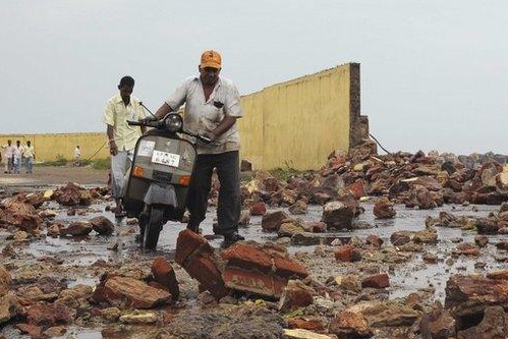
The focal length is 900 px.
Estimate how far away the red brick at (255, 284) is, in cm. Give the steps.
Endpoints: (222, 274), (285, 287)
Real size ≈ 37.8 cm
Size in the image = sqrt((285 - 222)^2 + (287 - 274)^2) = 64 px
Distance = focal length * real size / size in the image = 900 * 37.8 / 64 = 531.6 cm
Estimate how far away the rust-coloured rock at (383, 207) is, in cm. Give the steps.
Endpoints: (372, 212), (396, 212)
Real size ≈ 31.7 cm
Size in the image = 396 - 372 = 24 px
Distance = focal length * real size / size in the image = 900 * 31.7 / 24 = 1188.8 cm
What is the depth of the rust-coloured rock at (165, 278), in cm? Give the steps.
Endpoints: (158, 256), (173, 299)
Real size ≈ 27.2 cm
Size in the image = sqrt((173 - 158)^2 + (299 - 256)^2) = 46 px
Distance = focal length * real size / size in the image = 900 * 27.2 / 46 = 532.2 cm
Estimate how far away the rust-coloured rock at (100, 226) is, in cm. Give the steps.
Endpoints: (91, 225), (114, 225)
Real size ≈ 24.9 cm
Size in the image = 114 - 91 = 23 px
Distance = focal length * real size / size in the image = 900 * 24.9 / 23 = 974.3 cm
